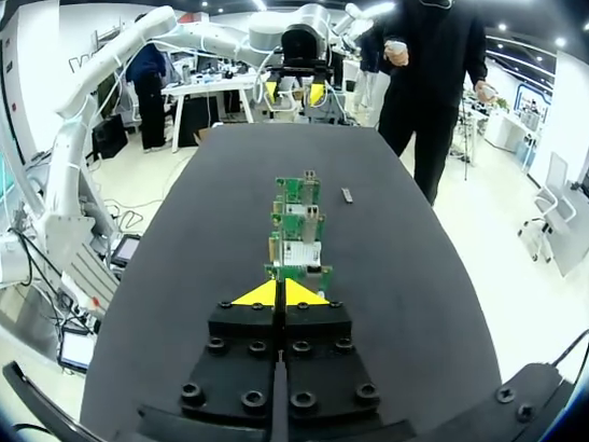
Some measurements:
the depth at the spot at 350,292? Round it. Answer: It's 0.3 metres away.
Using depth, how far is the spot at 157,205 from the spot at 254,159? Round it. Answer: roughly 1.4 metres
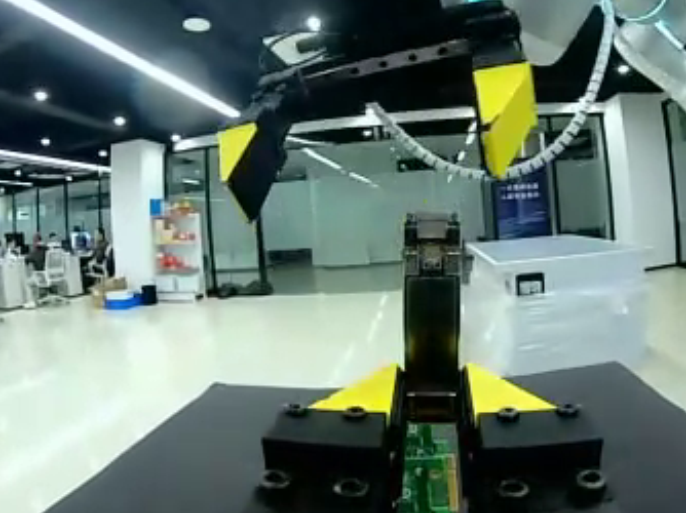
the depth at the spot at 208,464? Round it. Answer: It's 0.5 metres away.
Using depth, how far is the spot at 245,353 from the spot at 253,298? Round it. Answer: roughly 2.5 metres
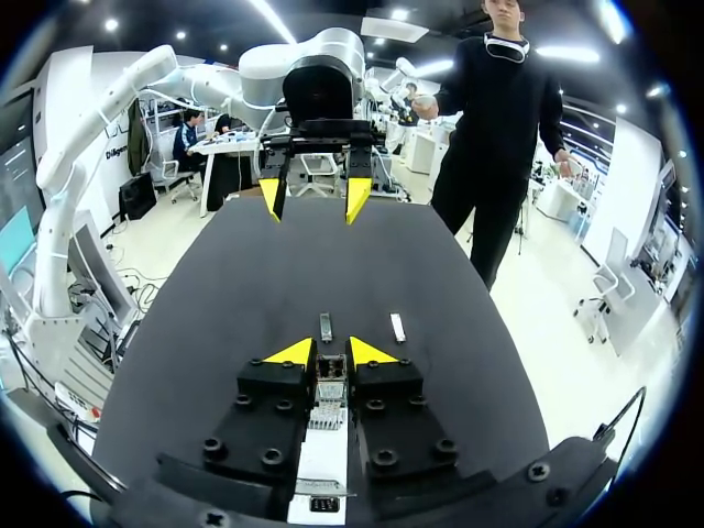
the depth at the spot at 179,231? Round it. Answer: It's 2.0 metres away.
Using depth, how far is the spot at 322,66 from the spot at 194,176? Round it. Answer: roughly 3.5 metres
